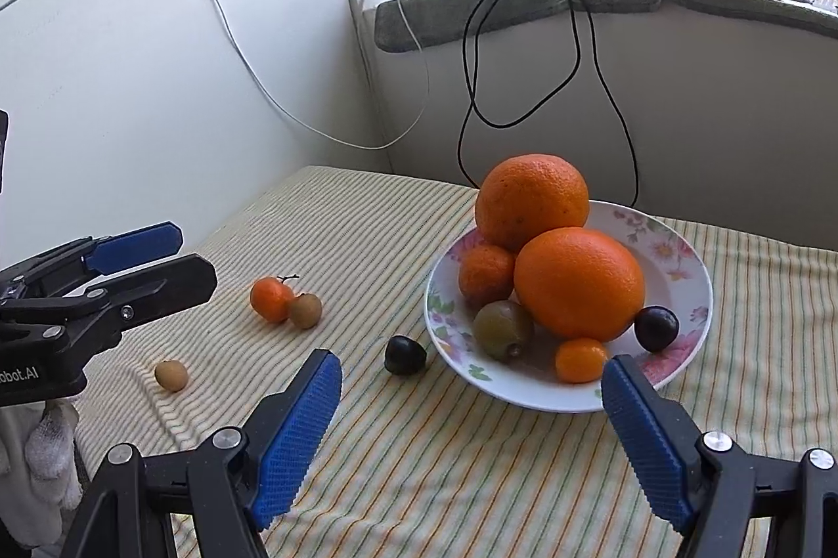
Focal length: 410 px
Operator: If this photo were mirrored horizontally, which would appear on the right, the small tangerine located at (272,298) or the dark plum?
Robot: the small tangerine
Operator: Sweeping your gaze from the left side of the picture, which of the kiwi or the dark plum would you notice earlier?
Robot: the kiwi
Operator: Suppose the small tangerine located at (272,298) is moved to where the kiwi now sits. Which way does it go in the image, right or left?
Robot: right
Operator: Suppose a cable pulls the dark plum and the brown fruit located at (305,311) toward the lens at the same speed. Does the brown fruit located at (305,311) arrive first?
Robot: no
